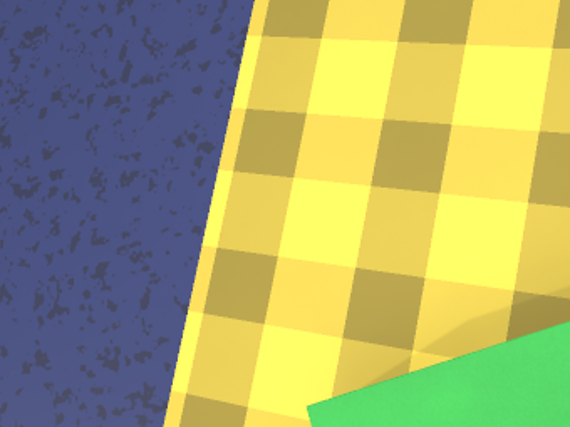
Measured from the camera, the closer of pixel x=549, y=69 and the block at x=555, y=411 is the block at x=555, y=411.
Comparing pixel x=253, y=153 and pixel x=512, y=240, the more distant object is pixel x=253, y=153.
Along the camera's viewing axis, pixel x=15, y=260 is 30.2 cm out.
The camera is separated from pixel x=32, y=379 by 28.3 cm.
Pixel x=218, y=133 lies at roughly 27.9 cm from the camera.
